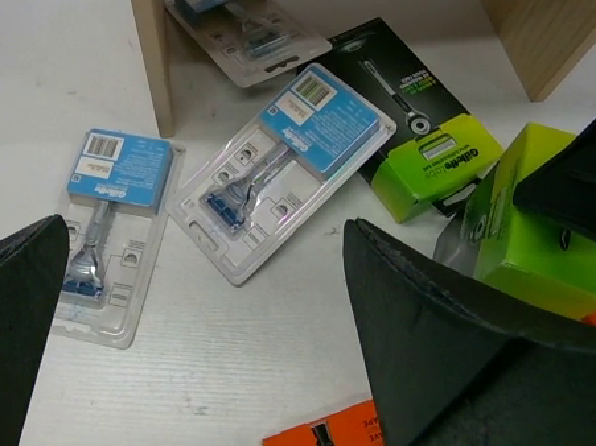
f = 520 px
Taken left-right from the claw, the black-and-lime Gillette box @ x=440, y=151 is located 18.8 cm right.
The approach depth from the fingertips to the black-and-lime Gillette box @ x=440, y=151 is about 21.5 cm.
